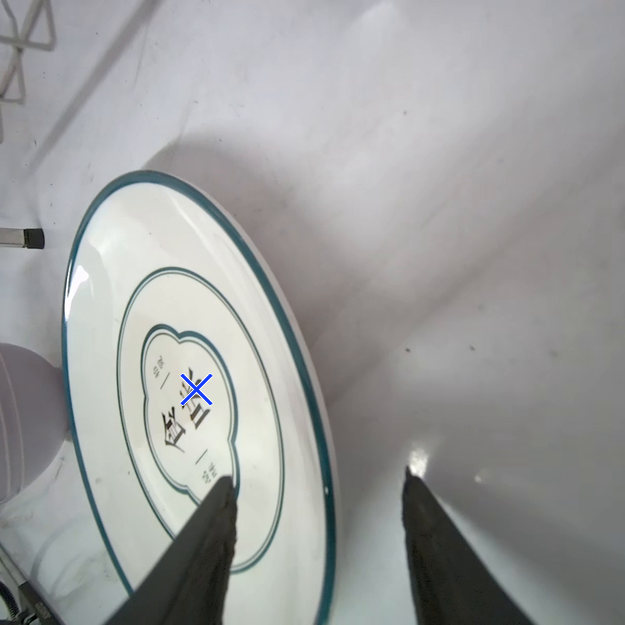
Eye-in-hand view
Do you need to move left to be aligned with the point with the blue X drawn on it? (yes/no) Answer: Yes
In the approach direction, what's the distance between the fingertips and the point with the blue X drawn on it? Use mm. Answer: 61 millimetres
